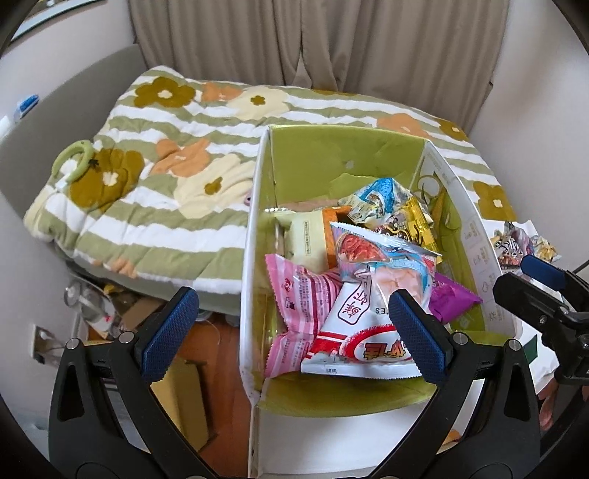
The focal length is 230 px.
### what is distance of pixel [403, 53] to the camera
861 mm

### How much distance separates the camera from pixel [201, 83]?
943 mm

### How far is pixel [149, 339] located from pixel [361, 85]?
1400 mm

